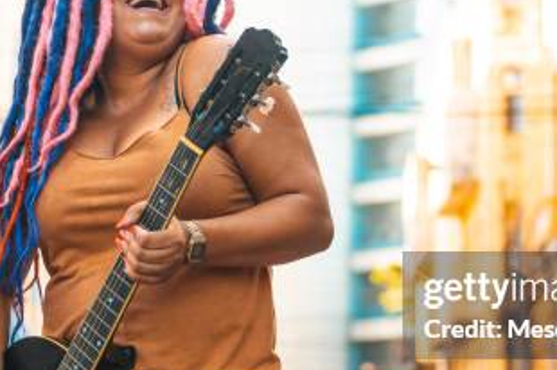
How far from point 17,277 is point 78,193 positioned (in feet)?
0.50

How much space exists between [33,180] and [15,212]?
0.16ft

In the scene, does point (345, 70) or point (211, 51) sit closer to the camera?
point (211, 51)

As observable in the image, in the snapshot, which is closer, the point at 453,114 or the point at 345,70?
the point at 345,70

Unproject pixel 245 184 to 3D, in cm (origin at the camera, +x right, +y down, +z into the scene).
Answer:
(-4, 0, 256)

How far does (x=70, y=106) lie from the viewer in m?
2.58

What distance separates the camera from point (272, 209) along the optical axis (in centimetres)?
247

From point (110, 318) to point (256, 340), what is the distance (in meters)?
0.20

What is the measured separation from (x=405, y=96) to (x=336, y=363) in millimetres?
3135

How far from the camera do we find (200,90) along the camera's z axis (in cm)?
255

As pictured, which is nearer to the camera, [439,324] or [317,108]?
[439,324]

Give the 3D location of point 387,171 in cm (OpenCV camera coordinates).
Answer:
(70, -9, 1291)

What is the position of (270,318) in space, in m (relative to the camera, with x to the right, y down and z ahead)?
(-0.01, 0.17, 2.56)

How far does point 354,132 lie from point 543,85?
207 inches

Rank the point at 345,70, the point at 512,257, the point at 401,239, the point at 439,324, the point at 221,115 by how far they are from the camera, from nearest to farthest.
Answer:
1. the point at 221,115
2. the point at 439,324
3. the point at 512,257
4. the point at 345,70
5. the point at 401,239

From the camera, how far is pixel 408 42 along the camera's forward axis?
8829 millimetres

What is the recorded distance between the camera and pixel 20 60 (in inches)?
106

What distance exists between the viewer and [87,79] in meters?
2.57

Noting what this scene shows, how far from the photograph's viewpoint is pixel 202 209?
2.52m

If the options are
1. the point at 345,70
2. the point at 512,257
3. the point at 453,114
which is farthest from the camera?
the point at 453,114

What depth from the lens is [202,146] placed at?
2415mm

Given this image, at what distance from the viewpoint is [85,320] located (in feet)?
8.06

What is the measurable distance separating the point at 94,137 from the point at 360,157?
7.97m
